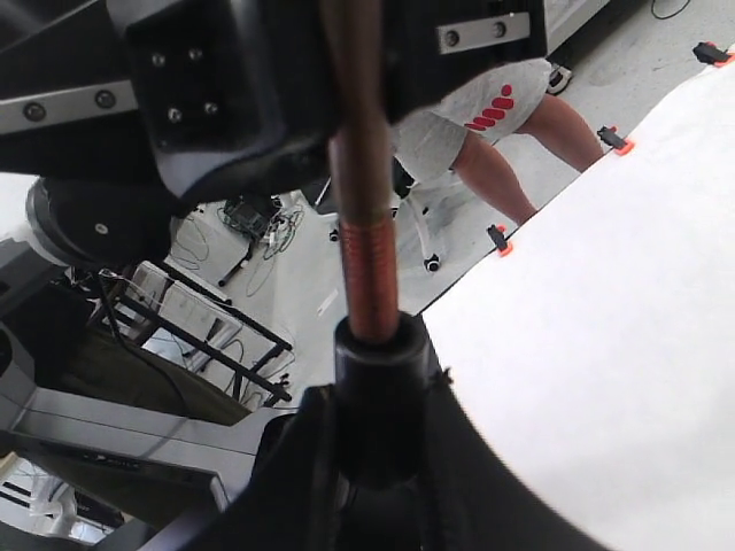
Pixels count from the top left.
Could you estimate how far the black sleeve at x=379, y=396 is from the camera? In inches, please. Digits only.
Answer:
4
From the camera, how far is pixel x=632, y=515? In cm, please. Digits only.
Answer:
39
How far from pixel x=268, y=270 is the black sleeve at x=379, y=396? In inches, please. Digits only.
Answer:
149
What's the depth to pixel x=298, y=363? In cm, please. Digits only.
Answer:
263
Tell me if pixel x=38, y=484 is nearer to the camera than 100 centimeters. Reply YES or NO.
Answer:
NO
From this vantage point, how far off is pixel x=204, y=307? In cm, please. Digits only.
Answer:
326
